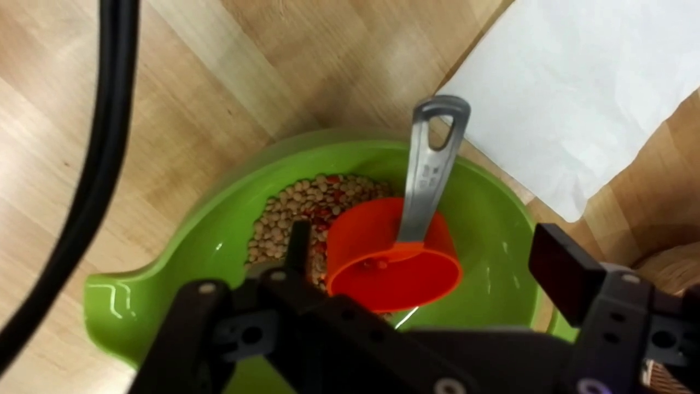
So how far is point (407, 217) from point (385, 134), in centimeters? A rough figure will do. ~4 cm
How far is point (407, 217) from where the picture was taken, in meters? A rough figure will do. Somewhere near 0.17 m.
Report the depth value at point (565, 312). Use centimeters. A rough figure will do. The depth is 14 cm.
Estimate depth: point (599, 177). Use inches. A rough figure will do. Around 11 in.
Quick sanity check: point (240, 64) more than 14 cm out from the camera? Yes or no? yes
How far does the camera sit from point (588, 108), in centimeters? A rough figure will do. Somewhere near 26 cm.
